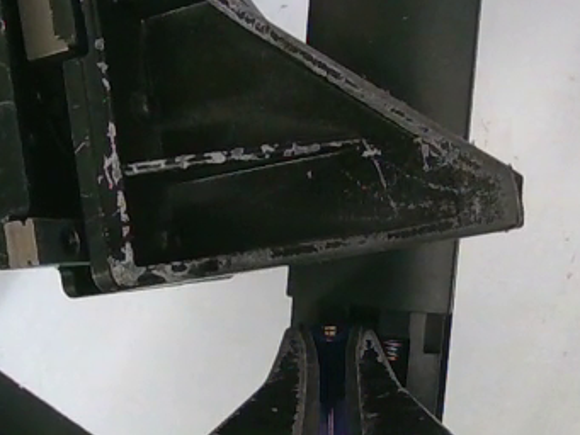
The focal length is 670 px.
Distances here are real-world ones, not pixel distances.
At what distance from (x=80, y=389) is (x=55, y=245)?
0.930ft

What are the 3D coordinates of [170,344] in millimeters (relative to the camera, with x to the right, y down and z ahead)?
(-69, 74, 389)

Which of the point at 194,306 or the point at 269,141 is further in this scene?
the point at 194,306

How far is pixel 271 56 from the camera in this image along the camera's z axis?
0.473ft

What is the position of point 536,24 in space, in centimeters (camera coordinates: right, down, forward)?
(14.5, -11.3, 38.9)

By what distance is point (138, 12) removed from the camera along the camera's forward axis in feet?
0.492

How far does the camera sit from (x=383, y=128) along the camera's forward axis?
0.456 ft

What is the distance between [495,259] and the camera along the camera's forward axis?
0.355 m

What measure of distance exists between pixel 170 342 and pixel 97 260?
257mm

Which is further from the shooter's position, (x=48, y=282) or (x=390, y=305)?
(x=48, y=282)

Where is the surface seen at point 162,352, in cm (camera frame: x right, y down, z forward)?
(-7.4, 7.9, 38.9)

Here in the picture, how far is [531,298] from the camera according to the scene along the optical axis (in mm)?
344

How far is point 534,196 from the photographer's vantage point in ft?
1.182

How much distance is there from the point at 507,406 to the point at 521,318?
1.85 inches

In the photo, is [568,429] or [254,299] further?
[254,299]

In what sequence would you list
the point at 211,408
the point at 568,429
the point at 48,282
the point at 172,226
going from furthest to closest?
the point at 48,282
the point at 211,408
the point at 568,429
the point at 172,226

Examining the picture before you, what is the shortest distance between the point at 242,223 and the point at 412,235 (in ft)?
0.123

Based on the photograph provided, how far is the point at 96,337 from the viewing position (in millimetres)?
403

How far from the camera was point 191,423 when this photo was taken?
0.372m

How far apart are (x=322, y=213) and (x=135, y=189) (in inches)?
1.57

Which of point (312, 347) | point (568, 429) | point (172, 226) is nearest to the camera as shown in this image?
point (312, 347)

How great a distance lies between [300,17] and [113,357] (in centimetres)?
23.9

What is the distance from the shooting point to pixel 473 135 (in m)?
0.379
